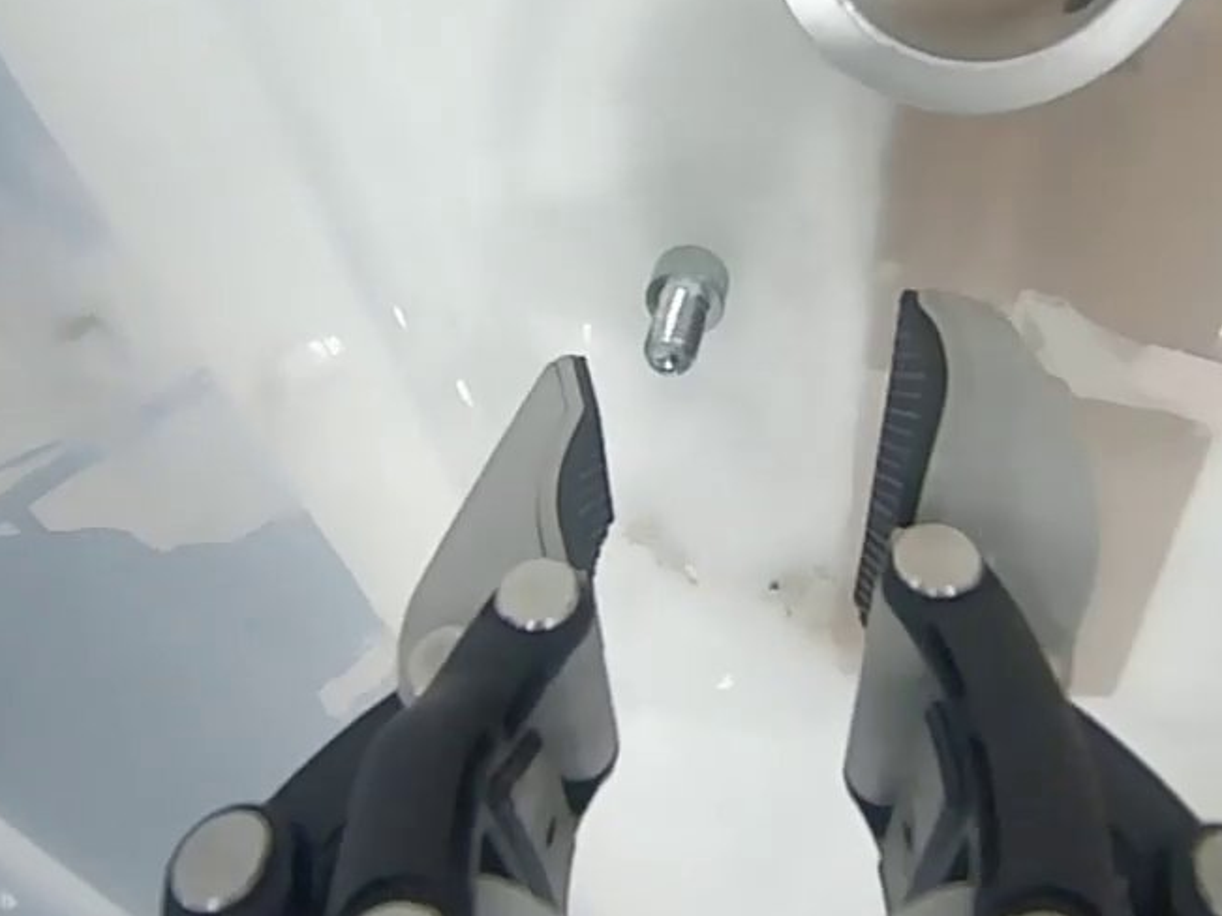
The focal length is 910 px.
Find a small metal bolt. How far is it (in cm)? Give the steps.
Position in the image: (686, 286)
Endpoints: (684, 373), (688, 245)
Apparent span = √((688 − 684)² + (373 − 245)²) = 128 px
Actual span ≈ 2.0 cm
Depth = focal length × actual span / apparent span = 910 × 2.0 / 128 = 14.2 cm
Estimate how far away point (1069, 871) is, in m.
0.07
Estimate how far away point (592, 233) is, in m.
0.14
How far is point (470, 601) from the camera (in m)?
0.09
